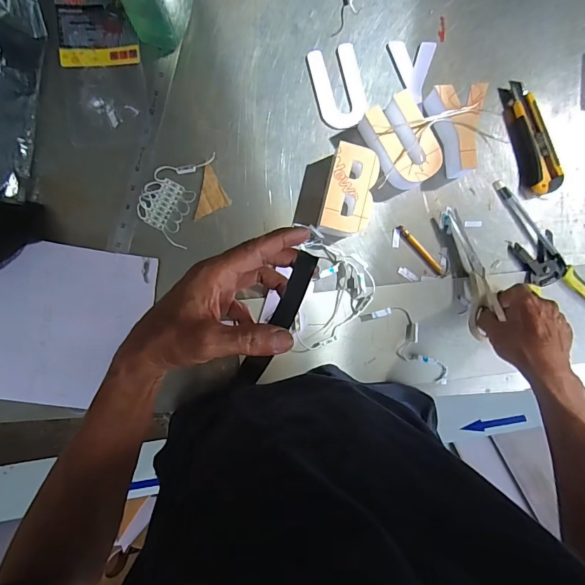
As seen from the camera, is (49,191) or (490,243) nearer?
(49,191)

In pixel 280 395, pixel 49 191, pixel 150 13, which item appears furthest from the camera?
pixel 49 191

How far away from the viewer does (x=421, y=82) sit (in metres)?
0.537

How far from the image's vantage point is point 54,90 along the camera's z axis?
19.44 inches

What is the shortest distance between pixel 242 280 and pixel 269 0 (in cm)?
41.2

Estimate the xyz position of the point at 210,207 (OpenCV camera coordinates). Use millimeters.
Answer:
(-108, -110, 513)

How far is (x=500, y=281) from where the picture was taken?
1.809 ft

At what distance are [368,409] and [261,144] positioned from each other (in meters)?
0.364

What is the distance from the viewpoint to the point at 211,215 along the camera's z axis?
20.25 inches

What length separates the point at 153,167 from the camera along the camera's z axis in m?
0.513

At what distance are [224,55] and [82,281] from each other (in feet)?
1.143

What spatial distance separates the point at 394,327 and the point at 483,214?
20.3 cm

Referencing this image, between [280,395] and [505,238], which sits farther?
[505,238]

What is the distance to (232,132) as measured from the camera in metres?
0.522

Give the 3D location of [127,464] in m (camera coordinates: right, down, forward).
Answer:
(-0.138, 0.143, 0.328)

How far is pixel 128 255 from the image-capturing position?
19.64 inches

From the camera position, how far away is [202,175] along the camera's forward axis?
514 millimetres

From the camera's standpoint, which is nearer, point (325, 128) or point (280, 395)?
point (280, 395)

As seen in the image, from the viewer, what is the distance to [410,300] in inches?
21.22

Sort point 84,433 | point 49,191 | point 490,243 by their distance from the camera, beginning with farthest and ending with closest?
point 490,243 → point 49,191 → point 84,433

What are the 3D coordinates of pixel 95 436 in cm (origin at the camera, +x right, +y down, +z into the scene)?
(-15.0, 11.0, 29.9)

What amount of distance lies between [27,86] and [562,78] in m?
0.717

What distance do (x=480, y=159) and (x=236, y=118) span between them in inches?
13.46
